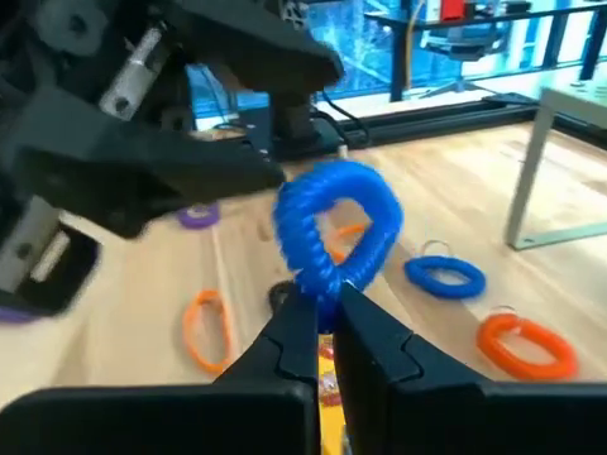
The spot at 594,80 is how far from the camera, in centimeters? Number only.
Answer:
29.9
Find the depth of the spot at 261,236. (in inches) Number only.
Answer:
15.9
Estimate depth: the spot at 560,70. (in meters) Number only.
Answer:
3.423
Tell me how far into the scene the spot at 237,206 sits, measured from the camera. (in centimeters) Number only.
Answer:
45.5
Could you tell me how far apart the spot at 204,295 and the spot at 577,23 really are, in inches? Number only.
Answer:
159.4
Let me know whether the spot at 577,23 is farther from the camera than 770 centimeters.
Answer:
no
